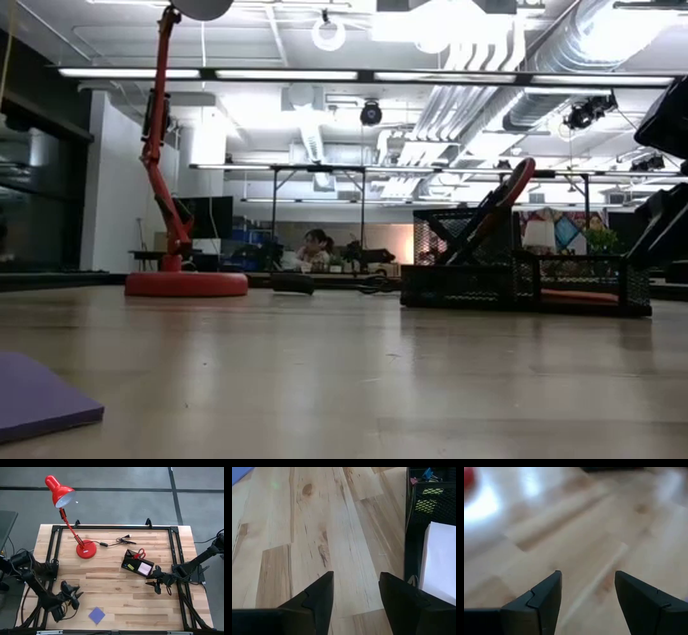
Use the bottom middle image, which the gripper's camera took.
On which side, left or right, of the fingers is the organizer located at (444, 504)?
right

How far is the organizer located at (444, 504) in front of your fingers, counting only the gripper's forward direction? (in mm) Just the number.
46

